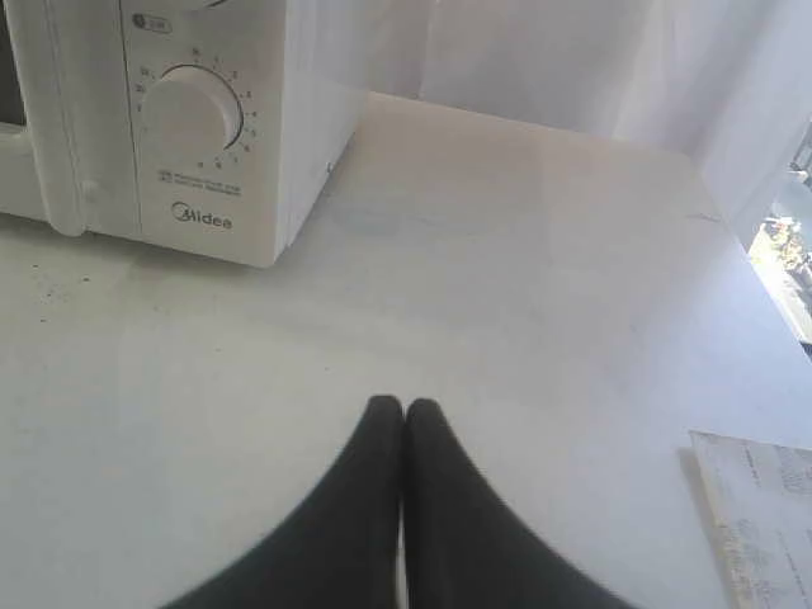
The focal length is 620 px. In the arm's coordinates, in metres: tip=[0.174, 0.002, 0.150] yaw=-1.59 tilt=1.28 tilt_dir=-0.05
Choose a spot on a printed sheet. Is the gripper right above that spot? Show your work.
Printed sheet: pixel (760, 508)
Where the gripper would land: below the picture
Offset right in the picture: about 0.199 m
Offset up in the picture: about 0.105 m
Picture right, in the arm's axes = (cos(yaw), sin(yaw)) = (cos(-1.59), sin(-1.59)) = (-0.019, -1.000)
Picture up, in the arm's axes = (-sin(yaw), cos(yaw)) = (1.000, -0.019)
Move = offset right * picture right + offset up * picture up = 0.199 * (-0.019, -1.000) + 0.105 * (1.000, -0.019) = (0.101, -0.201) m
Target = tip + move = (0.174, 0.002) + (0.101, -0.201) = (0.275, -0.199) m
Distance to move = sqrt(0.101^2 + (-0.201)^2) = 0.225 m
Lined up (within 0.02 m)? 0.225 >= 0.02, so no
